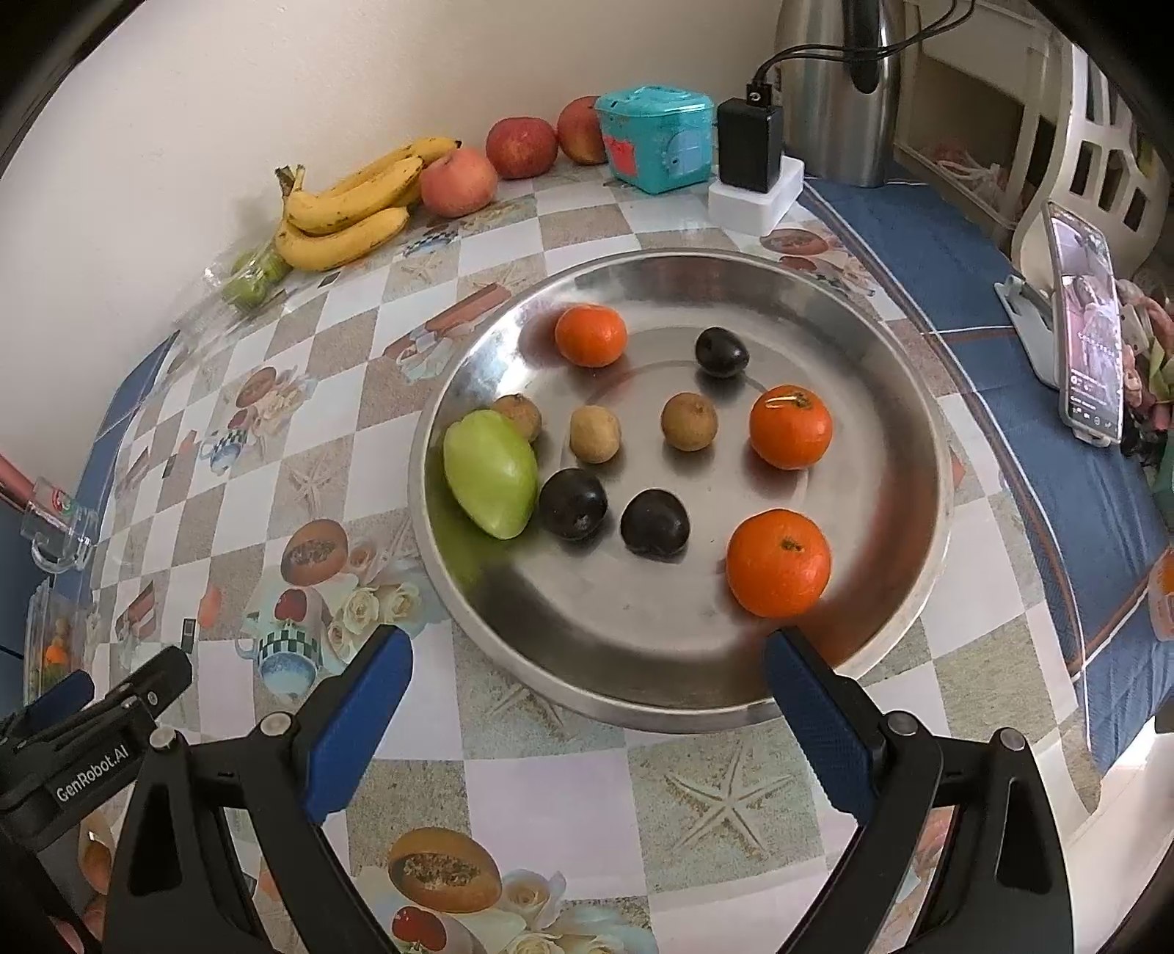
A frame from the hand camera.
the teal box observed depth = 258 mm.
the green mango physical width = 38 mm.
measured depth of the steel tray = 173 mm.
